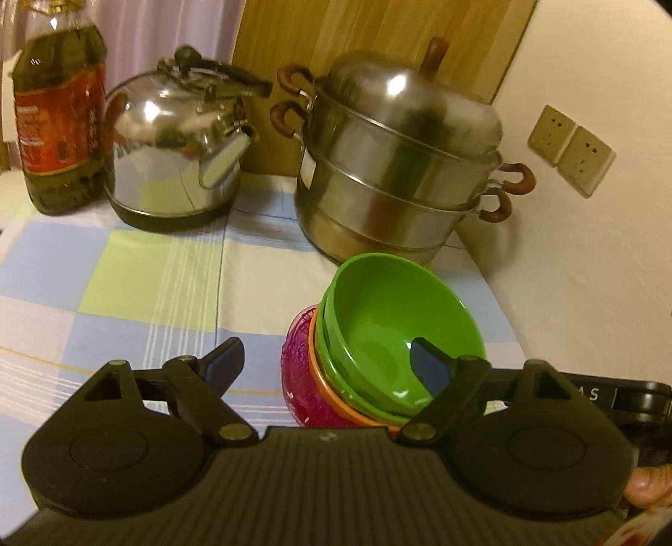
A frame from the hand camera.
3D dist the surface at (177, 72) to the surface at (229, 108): 101 mm
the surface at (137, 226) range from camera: 391 mm
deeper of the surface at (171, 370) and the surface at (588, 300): the surface at (588, 300)
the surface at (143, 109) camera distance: 310 mm
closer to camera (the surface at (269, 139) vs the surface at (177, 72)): the surface at (177, 72)
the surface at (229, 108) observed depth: 357 mm
